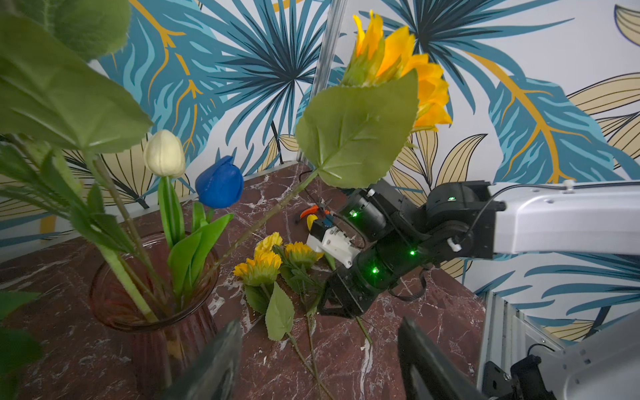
Operator: Across and up/down, how far is the vase near <156, 346> from where the TCP is pointing, in cm?
Robot: left 17.1 and down 14.6
Operator: How far is the vase near <156, 346> in front of your fingers, counting only the gripper's forward direction, in cm? Number only.
Robot: 8.1
